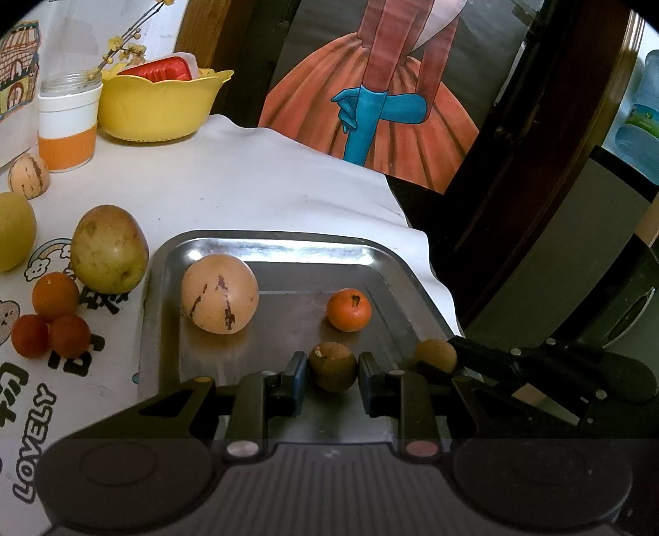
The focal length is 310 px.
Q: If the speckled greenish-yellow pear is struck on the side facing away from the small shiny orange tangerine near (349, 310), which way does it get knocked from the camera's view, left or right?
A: Right
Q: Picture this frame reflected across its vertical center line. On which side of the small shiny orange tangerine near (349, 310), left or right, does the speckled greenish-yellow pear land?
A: Right
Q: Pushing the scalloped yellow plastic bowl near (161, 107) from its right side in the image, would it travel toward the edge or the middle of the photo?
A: The edge
